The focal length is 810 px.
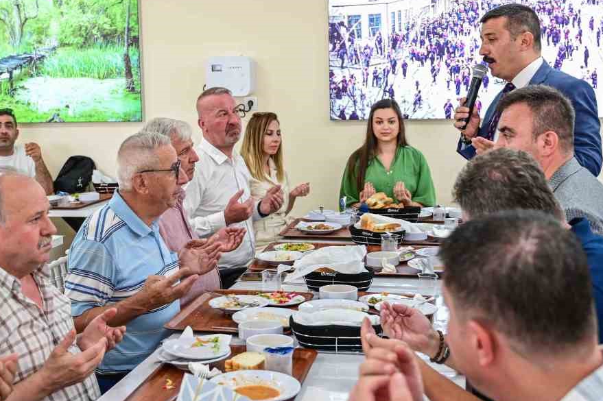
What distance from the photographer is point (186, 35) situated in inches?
237

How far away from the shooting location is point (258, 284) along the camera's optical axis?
317cm

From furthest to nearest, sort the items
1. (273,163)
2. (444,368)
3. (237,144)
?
(237,144), (273,163), (444,368)

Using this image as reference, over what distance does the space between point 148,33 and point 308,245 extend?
2.92 m

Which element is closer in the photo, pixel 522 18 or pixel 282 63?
pixel 522 18

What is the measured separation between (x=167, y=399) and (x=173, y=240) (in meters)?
1.47

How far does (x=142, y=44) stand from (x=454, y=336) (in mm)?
5268

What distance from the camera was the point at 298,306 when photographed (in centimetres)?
275

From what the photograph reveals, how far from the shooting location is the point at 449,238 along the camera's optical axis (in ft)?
3.95

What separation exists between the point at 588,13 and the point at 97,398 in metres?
4.46

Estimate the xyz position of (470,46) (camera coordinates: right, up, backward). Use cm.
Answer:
(116, 106, -561)

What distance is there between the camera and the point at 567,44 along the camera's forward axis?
5480 mm

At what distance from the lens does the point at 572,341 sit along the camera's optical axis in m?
1.12

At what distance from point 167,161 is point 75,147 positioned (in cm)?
369

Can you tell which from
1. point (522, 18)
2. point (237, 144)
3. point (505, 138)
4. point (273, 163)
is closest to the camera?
point (505, 138)

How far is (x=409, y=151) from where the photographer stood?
5.39 metres

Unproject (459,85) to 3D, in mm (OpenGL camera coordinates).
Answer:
(1095, 801, -5671)

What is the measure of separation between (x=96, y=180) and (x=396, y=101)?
2.30 meters

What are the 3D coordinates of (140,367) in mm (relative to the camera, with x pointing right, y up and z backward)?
(-426, -442, -2172)

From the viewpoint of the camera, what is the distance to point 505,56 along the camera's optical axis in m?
3.77

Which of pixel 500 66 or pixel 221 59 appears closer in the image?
pixel 500 66

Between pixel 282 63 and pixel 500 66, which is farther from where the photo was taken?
pixel 282 63

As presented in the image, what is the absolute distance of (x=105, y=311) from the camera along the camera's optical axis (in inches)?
97.2
